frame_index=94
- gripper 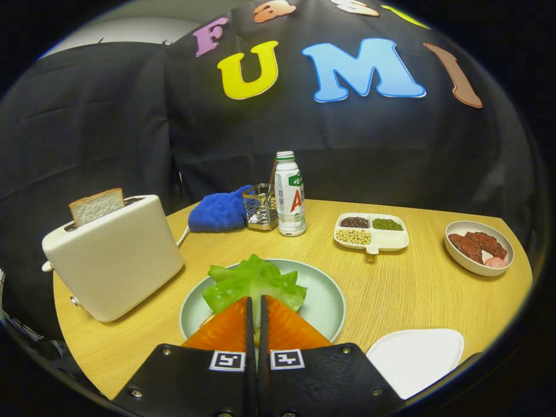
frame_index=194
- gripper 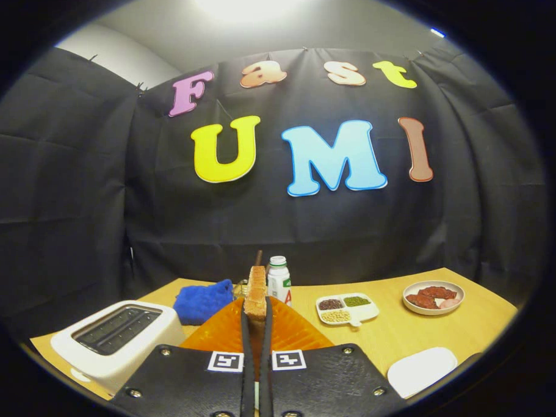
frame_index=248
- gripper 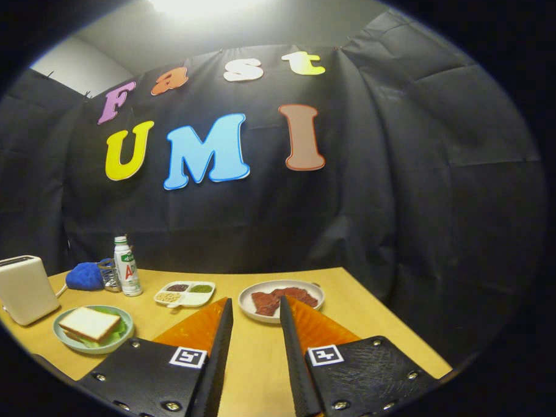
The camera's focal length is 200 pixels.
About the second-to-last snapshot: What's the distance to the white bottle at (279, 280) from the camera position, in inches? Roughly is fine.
16 inches.

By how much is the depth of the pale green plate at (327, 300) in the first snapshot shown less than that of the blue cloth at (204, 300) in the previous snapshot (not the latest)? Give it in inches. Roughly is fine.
8 inches.

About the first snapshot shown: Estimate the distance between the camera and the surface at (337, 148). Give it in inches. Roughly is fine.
23 inches.

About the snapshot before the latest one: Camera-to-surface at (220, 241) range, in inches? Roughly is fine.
29 inches.

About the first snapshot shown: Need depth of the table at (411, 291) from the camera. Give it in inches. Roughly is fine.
9 inches.

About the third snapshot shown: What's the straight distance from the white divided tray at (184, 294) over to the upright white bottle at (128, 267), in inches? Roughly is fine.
7 inches.

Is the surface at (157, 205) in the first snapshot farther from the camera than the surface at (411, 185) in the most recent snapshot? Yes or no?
No.

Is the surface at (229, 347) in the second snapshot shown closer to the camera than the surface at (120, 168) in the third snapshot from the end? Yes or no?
Yes.

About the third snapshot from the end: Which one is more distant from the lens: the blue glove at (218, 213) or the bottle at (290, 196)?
The blue glove.

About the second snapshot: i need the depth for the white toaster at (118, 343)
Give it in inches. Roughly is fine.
5 inches.

